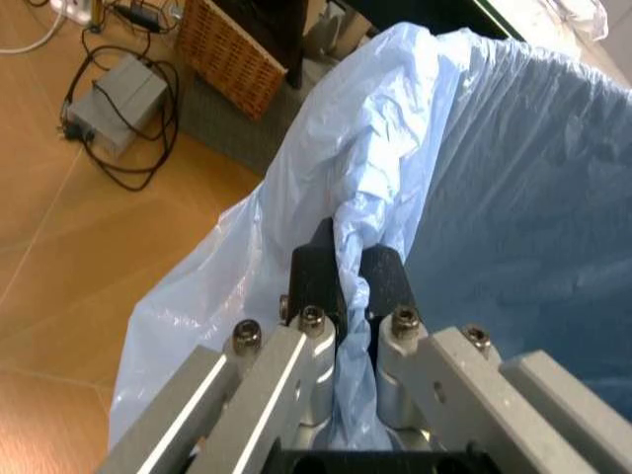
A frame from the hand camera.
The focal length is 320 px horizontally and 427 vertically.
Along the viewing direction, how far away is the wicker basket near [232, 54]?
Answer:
Approximately 86.2 cm.
